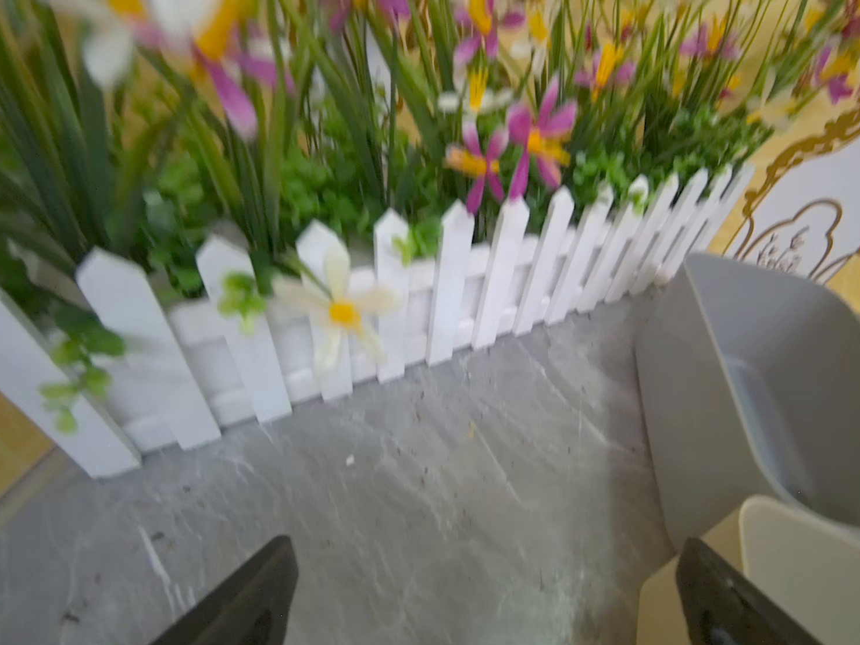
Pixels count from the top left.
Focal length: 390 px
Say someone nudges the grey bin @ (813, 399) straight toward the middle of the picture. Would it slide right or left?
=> left
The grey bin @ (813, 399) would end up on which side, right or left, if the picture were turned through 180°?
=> left
